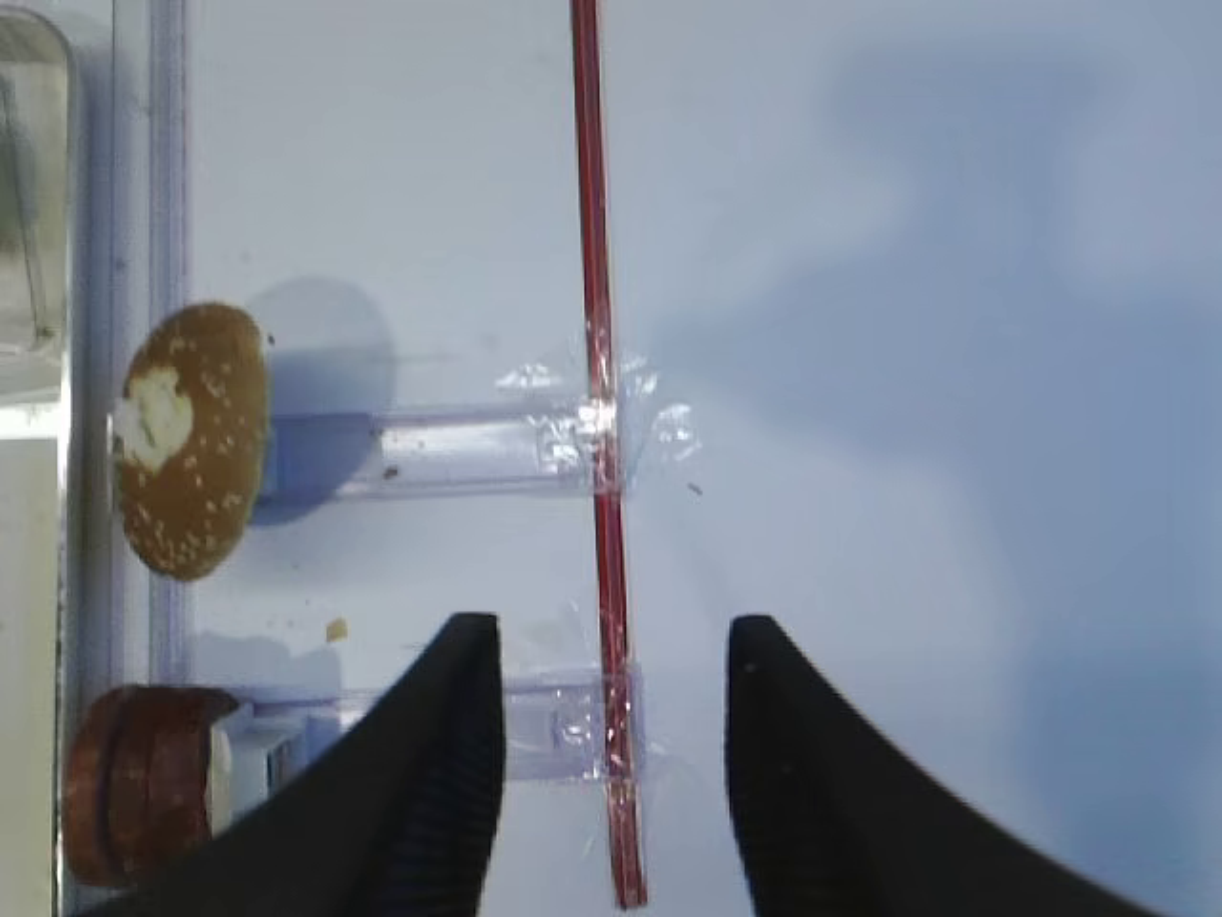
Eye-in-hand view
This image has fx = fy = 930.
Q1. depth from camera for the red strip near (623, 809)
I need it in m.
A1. ~0.346 m

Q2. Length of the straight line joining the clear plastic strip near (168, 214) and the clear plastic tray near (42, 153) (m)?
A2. ~0.055 m

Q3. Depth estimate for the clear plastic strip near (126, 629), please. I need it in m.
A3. ~0.350 m

